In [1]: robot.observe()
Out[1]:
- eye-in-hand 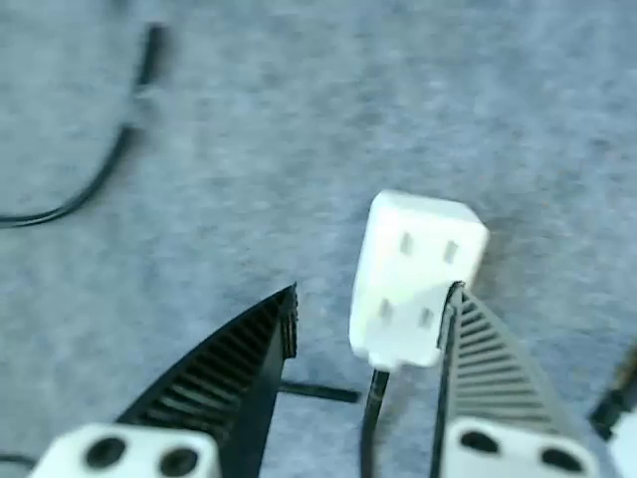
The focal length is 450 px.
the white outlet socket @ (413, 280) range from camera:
13.8 cm.
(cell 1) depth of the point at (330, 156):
14.7 cm.
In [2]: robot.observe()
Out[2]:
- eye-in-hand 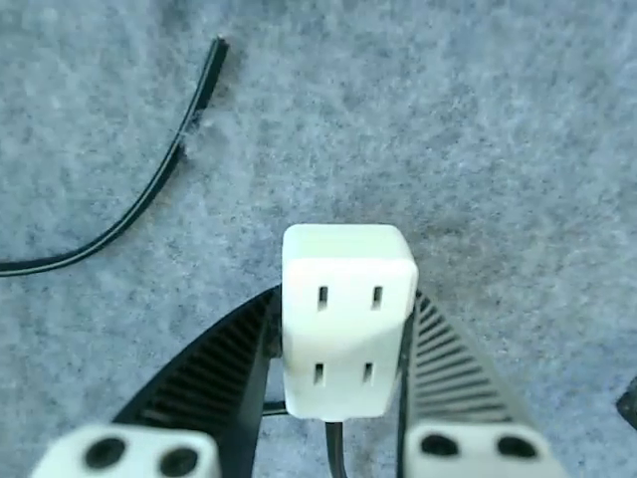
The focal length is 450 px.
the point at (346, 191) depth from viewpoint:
13.8 cm.
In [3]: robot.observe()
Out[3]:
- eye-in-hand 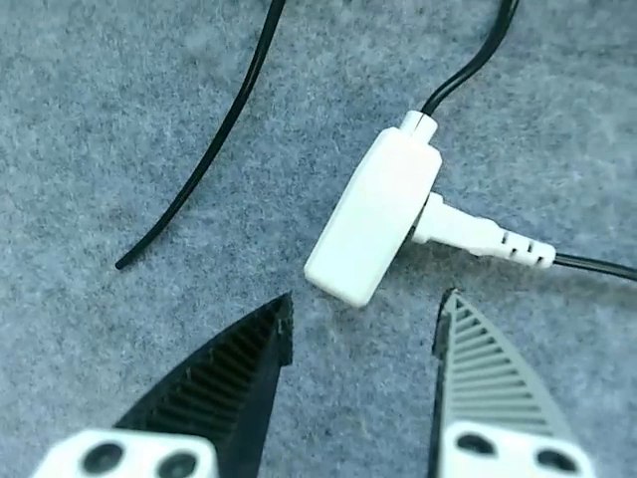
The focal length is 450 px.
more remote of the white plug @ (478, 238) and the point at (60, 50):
The point at (60, 50).
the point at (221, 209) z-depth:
18.9 cm.
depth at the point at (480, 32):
15.7 cm.
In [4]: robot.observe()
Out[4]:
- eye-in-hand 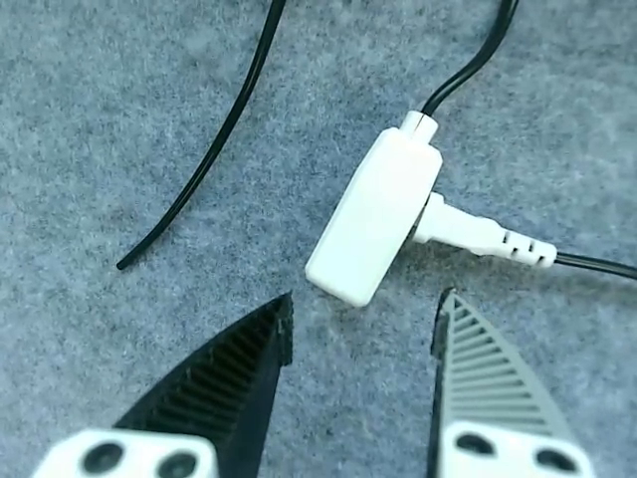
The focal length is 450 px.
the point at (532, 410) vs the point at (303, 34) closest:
The point at (532, 410).
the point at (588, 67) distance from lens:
15.0 cm.
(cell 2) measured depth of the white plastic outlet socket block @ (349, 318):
11.1 cm.
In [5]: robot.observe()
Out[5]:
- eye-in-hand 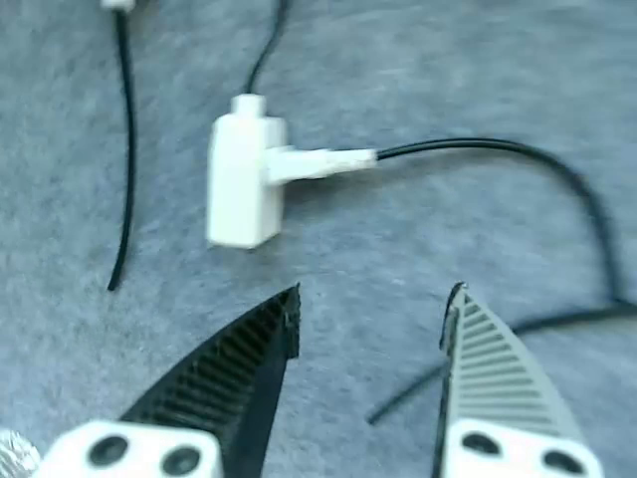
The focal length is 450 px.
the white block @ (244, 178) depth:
17.7 cm.
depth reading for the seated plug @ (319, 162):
17.2 cm.
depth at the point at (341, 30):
18.0 cm.
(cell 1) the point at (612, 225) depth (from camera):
13.7 cm.
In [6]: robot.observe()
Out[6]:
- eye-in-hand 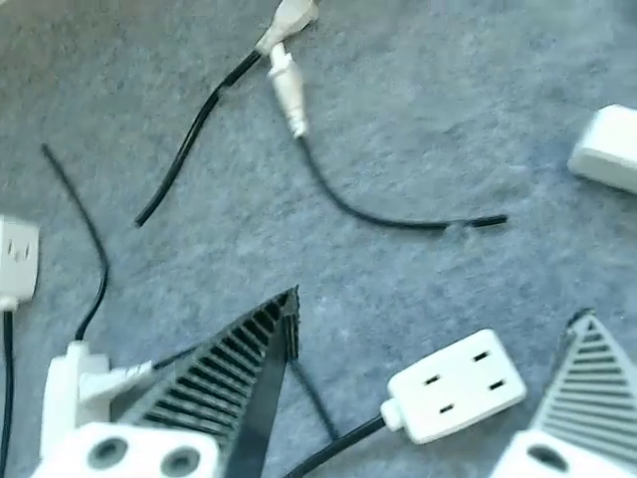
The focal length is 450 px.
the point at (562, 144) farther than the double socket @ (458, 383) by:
3.6 cm.
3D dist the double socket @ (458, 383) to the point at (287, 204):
14.1 cm.
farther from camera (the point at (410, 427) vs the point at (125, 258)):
The point at (125, 258).
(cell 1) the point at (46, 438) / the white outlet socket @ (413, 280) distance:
20.3 cm.
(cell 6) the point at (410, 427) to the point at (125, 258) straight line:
21.6 cm.
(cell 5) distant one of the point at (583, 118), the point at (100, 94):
The point at (100, 94).
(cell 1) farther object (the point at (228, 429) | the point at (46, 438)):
The point at (46, 438).
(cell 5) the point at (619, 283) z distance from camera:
16.3 cm.
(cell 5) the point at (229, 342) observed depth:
10.7 cm.
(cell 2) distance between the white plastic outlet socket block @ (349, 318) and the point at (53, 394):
13.4 cm.
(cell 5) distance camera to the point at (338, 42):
18.1 cm.
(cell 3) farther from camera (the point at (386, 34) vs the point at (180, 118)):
The point at (180, 118).
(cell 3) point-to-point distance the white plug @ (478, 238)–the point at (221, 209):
10.3 cm.
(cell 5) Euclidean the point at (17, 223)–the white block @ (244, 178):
16.1 cm.
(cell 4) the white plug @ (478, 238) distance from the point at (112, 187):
16.0 cm.
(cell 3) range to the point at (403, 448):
16.1 cm.
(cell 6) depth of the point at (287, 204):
27.4 cm.
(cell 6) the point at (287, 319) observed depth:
12.2 cm.
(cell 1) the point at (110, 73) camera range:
14.9 cm.
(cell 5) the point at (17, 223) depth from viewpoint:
25.5 cm.
